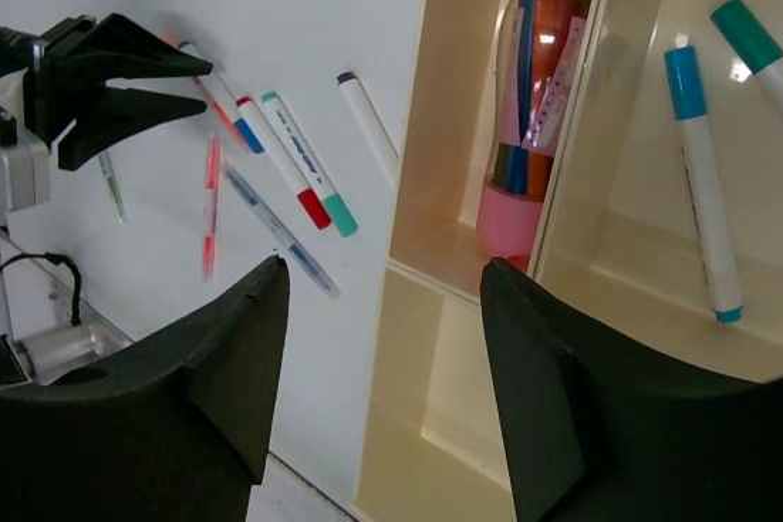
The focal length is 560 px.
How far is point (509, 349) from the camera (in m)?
0.115
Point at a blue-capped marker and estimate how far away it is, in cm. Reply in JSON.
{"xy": [687, 91], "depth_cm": 23.5}
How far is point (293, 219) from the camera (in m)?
0.433
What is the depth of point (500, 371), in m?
0.124
